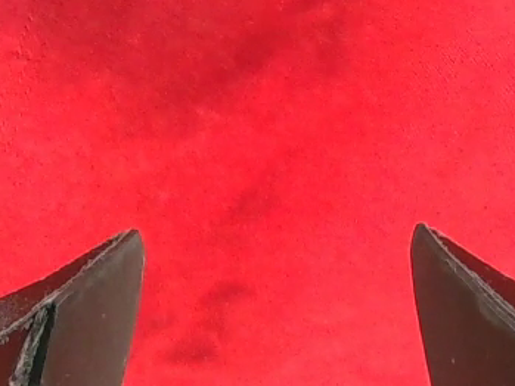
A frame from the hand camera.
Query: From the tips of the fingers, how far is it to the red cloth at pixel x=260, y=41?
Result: 3.5 in
